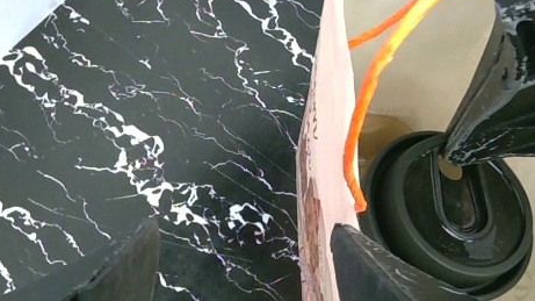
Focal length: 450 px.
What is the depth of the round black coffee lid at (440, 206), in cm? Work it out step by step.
True size ≈ 7.9 cm
Edges: (370, 174), (530, 247)
Apparent size = √((530 − 370)² + (247 − 174)²) = 176 px
Distance from the camera = focal length × true size ÷ apparent size = 450 × 7.9 ÷ 176 = 20.2 cm
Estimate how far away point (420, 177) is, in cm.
21.7
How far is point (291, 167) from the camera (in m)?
0.461
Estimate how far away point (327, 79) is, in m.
0.231
